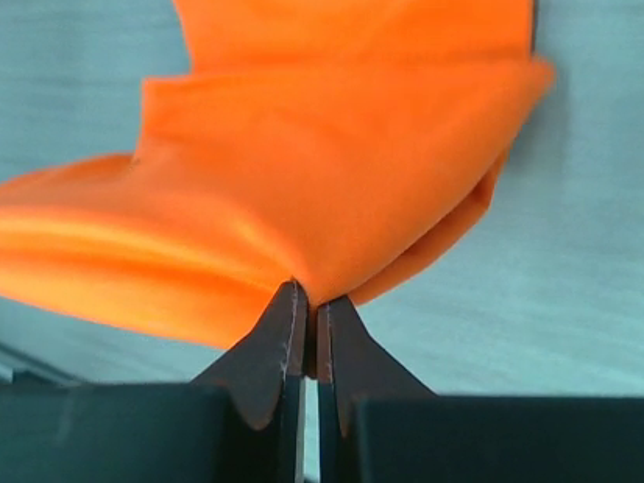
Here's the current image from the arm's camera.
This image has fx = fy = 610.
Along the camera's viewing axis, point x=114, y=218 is 18.2 centimetres out.
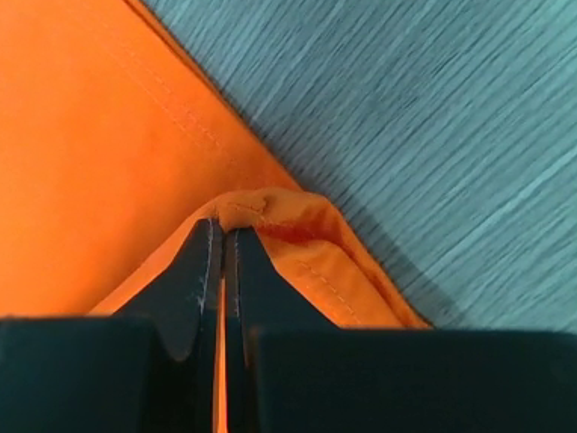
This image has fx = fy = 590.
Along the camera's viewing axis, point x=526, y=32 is 14.3 centimetres out.
